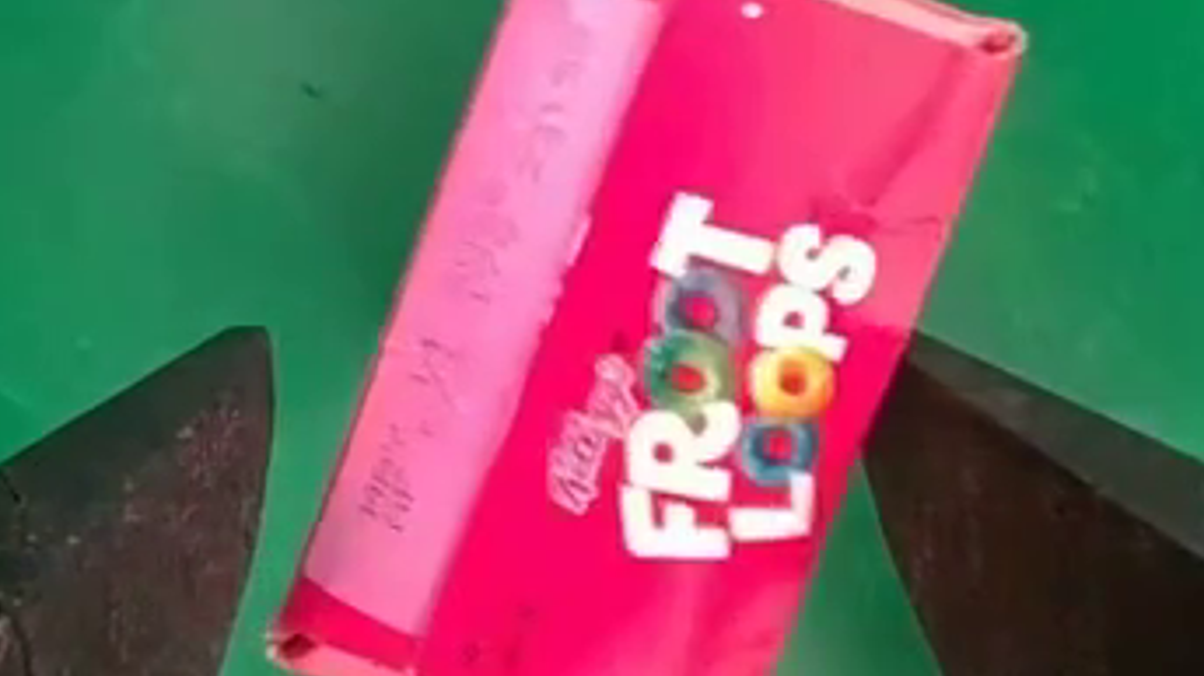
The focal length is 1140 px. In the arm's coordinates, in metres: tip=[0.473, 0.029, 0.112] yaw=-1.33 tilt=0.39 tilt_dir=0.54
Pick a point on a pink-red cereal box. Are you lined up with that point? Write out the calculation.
Pink-red cereal box: at (736, 106)
Going straight down, the gripper lands at: (593, 386)
Gap right in the picture ≈ 0.013 m
Gap up in the picture ≈ 0.026 m
Picture right, in the arm's axes = (cos(yaw), sin(yaw)) = (cos(-1.33), sin(-1.33)) = (0.238, -0.971)
Picture up, in the arm's axes = (-sin(yaw), cos(yaw)) = (0.971, 0.238)
Move = gap right × picture right + gap up × picture up = 0.013 × (0.238, -0.971) + 0.026 × (0.971, 0.238) = (0.028, -0.006) m
Goal = tip + move = (0.473, 0.029) + (0.028, -0.006) = (0.501, 0.023) m
Length of the move = √(0.028² + (-0.006)²) = 0.029 m
Lined up (within 0.02 m)? 0.029 ≥ 0.02, so no
